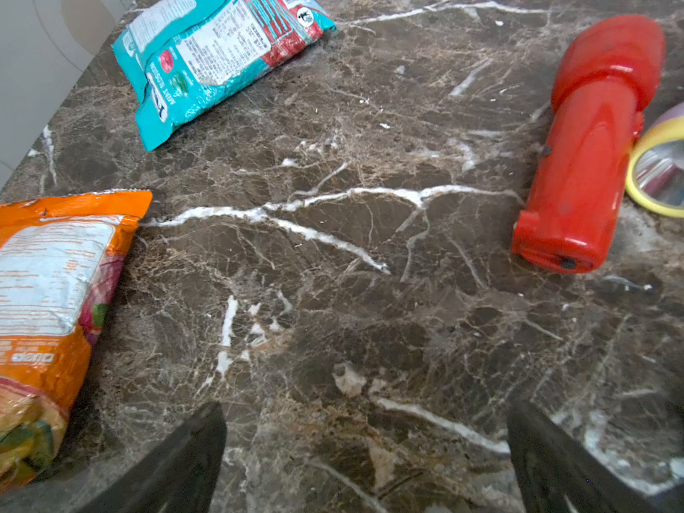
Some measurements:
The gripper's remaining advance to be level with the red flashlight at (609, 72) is 100mm.
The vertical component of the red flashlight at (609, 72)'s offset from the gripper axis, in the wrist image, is 100mm up.
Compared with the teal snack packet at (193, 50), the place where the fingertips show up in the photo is lower.
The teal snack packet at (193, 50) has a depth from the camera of 213mm.
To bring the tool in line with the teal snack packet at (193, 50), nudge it left.
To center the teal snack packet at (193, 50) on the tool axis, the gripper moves 127mm left and 119mm up.
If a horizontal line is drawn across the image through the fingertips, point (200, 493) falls below it.
